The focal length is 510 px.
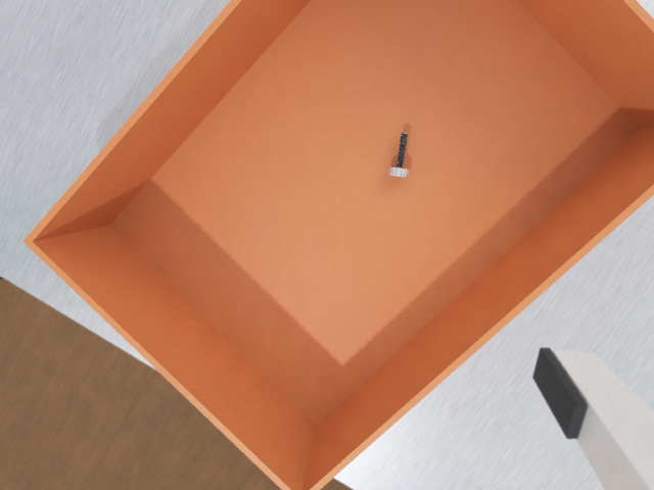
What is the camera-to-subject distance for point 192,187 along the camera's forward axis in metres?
0.33

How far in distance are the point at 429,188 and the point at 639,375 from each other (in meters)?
0.18

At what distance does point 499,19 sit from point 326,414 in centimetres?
26.7

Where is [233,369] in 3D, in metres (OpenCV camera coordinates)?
(-0.058, 0.077, 0.315)

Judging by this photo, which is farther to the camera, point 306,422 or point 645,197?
point 306,422

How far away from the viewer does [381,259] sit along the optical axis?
1.053 feet

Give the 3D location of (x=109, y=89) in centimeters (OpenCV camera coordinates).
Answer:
(-13.8, -9.9, 32.3)

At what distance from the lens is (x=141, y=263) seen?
0.33 m

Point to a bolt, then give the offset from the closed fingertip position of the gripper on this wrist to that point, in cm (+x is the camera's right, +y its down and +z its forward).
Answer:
(401,156), offset (5.6, -7.3, 20.6)

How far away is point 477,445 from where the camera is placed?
0.34 m

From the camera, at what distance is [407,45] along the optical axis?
0.987 ft

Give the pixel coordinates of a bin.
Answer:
[310,222]

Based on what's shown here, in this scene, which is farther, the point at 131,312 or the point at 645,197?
the point at 131,312

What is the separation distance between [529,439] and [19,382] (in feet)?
4.50

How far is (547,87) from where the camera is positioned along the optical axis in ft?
0.98

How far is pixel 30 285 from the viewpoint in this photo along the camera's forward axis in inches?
13.68

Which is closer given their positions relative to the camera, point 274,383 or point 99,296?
point 99,296

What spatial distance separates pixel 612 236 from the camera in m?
0.31

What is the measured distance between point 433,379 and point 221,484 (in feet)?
4.06
